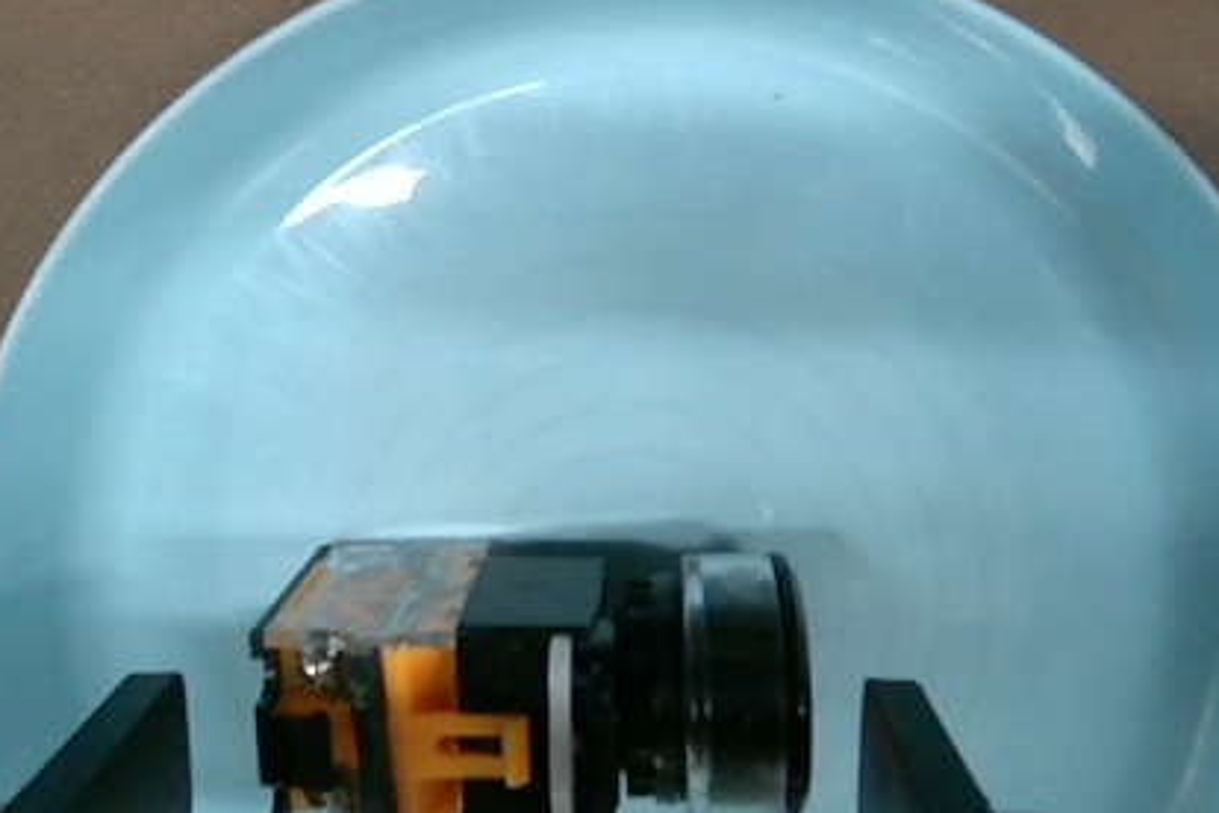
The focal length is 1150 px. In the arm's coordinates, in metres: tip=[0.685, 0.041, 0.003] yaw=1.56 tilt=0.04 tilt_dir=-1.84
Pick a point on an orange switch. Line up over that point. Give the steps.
Orange switch: at (534, 705)
Where the gripper would land: (523, 741)
Error right in the picture ≈ 0.005 m
Error up in the picture ≈ 0.018 m
Picture right, in the arm's axes = (cos(yaw), sin(yaw)) = (cos(1.56), sin(1.56)) = (0.011, 1.000)
Picture up, in the arm's axes = (-sin(yaw), cos(yaw)) = (-1.000, 0.011)
Move = error right × picture right + error up × picture up = 0.005 × (0.011, 1.000) + 0.018 × (-1.000, 0.011) = (-0.018, 0.005) m
Target = tip + move = (0.685, 0.041) + (-0.018, 0.005) = (0.667, 0.046) m
Length of the move = √((-0.018)² + 0.005²) = 0.019 m
Already lined up (within 0.02 m)? 0.019 < 0.02, so yes
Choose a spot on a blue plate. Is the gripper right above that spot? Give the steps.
Blue plate: at (646, 181)
Where the gripper would land: (523, 741)
Error right in the picture ≈ 0.019 m
Error up in the picture ≈ 0.079 m
Picture right, in the arm's axes = (cos(yaw), sin(yaw)) = (cos(1.56), sin(1.56)) = (0.011, 1.000)
Picture up, in the arm's axes = (-sin(yaw), cos(yaw)) = (-1.000, 0.011)
Move = error right × picture right + error up × picture up = 0.019 × (0.011, 1.000) + 0.079 × (-1.000, 0.011) = (-0.079, 0.020) m
Target = tip + move = (0.685, 0.041) + (-0.079, 0.020) = (0.606, 0.061) m
Length of the move = √((-0.079)² + 0.020²) = 0.081 m
Lined up (within 0.02 m)? 0.081 ≥ 0.02, so no
